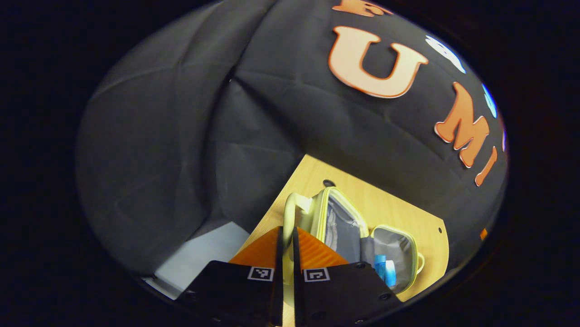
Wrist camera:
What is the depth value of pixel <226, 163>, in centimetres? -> roughly 66.7 cm
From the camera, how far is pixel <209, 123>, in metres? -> roughly 0.509 m
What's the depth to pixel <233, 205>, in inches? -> roughly 30.8 in
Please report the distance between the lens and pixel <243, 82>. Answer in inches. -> roughly 18.8 in
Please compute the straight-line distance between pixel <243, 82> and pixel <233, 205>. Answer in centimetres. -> roughly 72.8 cm
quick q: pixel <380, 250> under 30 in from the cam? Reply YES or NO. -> YES
